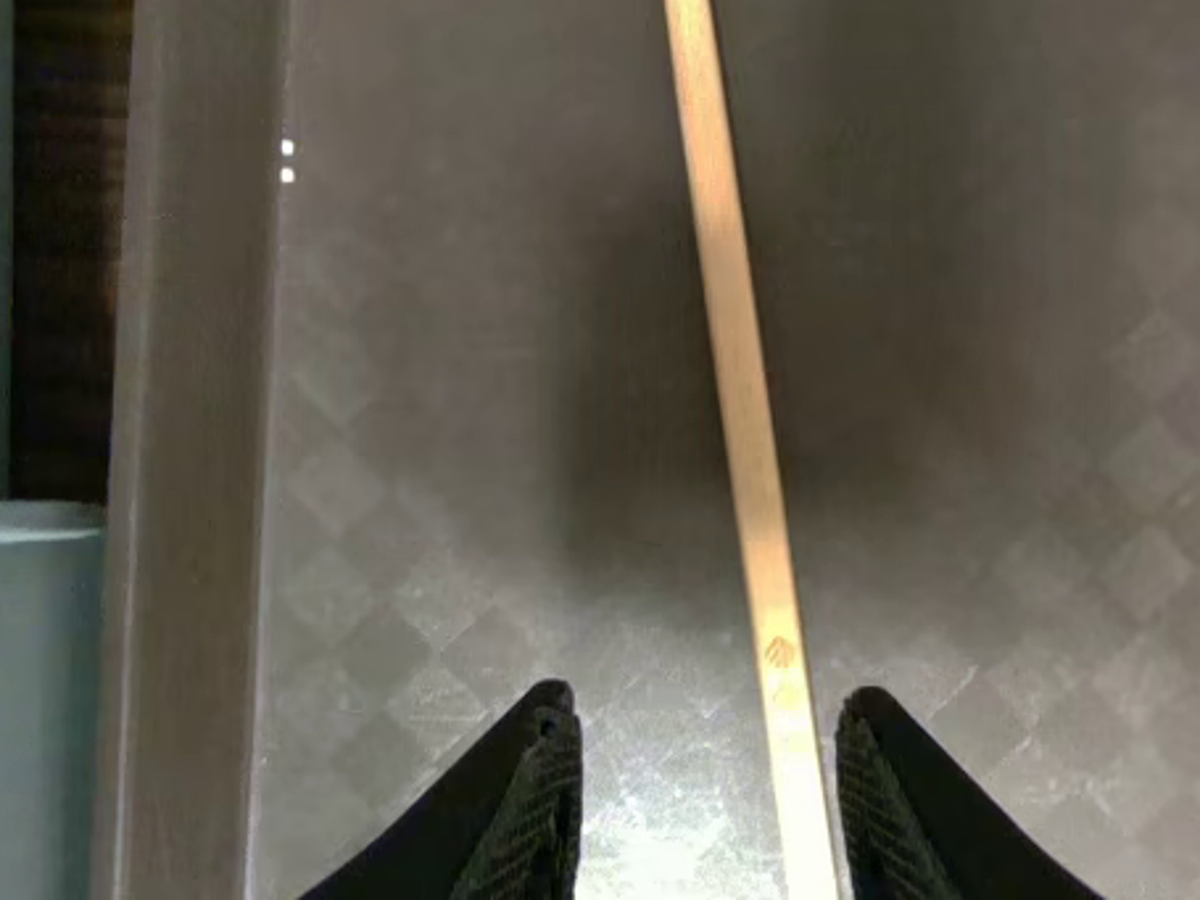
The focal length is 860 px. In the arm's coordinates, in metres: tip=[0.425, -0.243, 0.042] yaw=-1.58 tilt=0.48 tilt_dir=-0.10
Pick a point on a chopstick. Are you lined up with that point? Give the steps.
Chopstick: at (745, 426)
Where the gripper would land: (692, 640)
Offset right in the picture ≈ 0.008 m
Offset up in the picture ≈ 0.035 m
Picture right, in the arm's axes = (cos(yaw), sin(yaw)) = (cos(-1.58), sin(-1.58)) = (-0.009, -1.000)
Picture up, in the arm's axes = (-sin(yaw), cos(yaw)) = (1.000, -0.009)
Move = offset right × picture right + offset up × picture up = 0.008 × (-0.009, -1.000) + 0.035 × (1.000, -0.009) = (0.035, -0.008) m
Target = tip + move = (0.425, -0.243) + (0.035, -0.008) = (0.460, -0.251) m
Length of the move = √(0.035² + (-0.008)²) = 0.036 m
Lined up (within 0.02 m)? 0.036 ≥ 0.02, so no
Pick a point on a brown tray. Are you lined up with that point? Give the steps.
Brown tray: at (1180, 481)
Where the gripper would land: (692, 640)
Offset right in the picture ≈ 0.080 m
Offset up in the picture ≈ 0.027 m
Picture right, in the arm's axes = (cos(yaw), sin(yaw)) = (cos(-1.58), sin(-1.58)) = (-0.009, -1.000)
Picture up, in the arm's axes = (-sin(yaw), cos(yaw)) = (1.000, -0.009)
Move = offset right × picture right + offset up × picture up = 0.080 × (-0.009, -1.000) + 0.027 × (1.000, -0.009) = (0.026, -0.080) m
Target = tip + move = (0.425, -0.243) + (0.026, -0.080) = (0.451, -0.323) m
Length of the move = √(0.026² + (-0.080)²) = 0.084 m
Lined up (within 0.02 m)? 0.084 ≥ 0.02, so no
